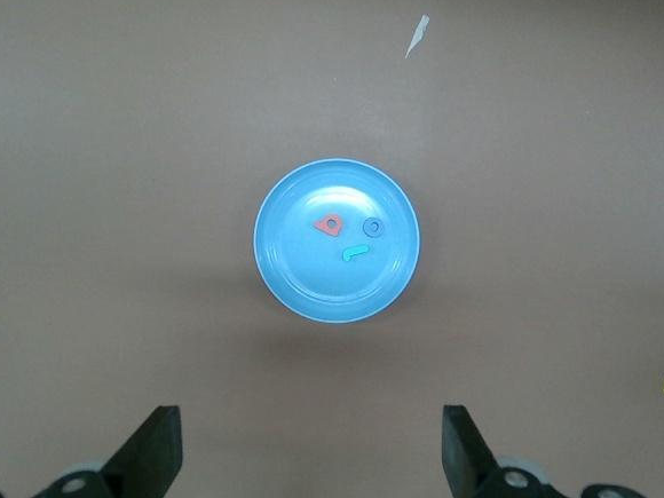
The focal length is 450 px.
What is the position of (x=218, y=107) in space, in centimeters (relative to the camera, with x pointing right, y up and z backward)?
(-13.7, 17.1, -53.5)

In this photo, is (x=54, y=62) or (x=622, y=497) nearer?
(x=622, y=497)

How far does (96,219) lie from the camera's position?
21.77 inches

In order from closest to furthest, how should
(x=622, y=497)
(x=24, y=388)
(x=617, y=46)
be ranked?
1. (x=622, y=497)
2. (x=617, y=46)
3. (x=24, y=388)

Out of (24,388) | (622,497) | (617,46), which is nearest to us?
(622,497)

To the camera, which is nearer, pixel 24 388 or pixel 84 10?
pixel 84 10

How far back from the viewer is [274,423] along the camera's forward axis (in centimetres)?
58.1

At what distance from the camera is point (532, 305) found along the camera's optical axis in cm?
56.0

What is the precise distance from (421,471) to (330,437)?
13.1 centimetres

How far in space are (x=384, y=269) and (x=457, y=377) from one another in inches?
6.83

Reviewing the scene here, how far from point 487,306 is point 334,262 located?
202 mm

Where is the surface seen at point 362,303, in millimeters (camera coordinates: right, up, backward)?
(38, -67, -544)

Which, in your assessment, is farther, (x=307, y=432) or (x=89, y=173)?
(x=307, y=432)

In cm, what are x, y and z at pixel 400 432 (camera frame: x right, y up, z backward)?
(9.0, -24.1, -58.0)

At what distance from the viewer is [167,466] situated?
0.140m

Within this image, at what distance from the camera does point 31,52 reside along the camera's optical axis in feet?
1.740

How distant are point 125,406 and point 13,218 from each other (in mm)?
276

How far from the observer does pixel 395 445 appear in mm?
583

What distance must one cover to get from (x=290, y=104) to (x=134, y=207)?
0.754ft

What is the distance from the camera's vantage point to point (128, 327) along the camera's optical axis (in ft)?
1.865

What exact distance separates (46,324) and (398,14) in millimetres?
582

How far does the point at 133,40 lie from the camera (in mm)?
527

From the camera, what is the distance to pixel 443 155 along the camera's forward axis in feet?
1.771
